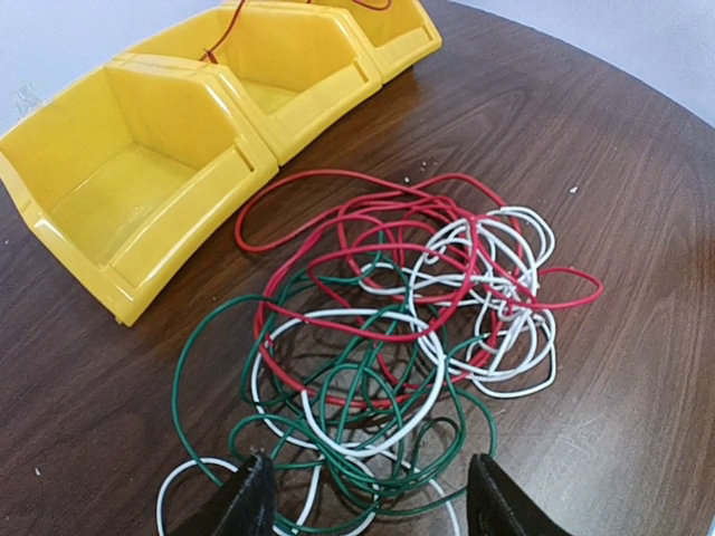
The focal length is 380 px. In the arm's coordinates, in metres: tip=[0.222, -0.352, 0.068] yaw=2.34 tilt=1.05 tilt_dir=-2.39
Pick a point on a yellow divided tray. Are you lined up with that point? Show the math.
Yellow divided tray: pixel (123, 173)
Spot straight below the gripper: (367, 486)
Offset right in the image ≈ -0.189 m
Offset up in the image ≈ 0.196 m
Image right, in the arm's axes = (cos(yaw), sin(yaw)) = (cos(2.34), sin(2.34)) = (-0.696, 0.718)
Image up, in the arm's axes = (-sin(yaw), cos(yaw)) = (-0.718, -0.696)
Move = offset right · image right + offset up · image up = -0.189 · (-0.696, 0.718) + 0.196 · (-0.718, -0.696) = (-0.009, -0.272) m
Goal = tip + move = (0.222, -0.352) + (-0.009, -0.272) = (0.213, -0.624) m
Distance to move = √((-0.009)² + (-0.272)²) = 0.272 m
Lined up (within 0.02 m)? 0.272 ≥ 0.02, so no
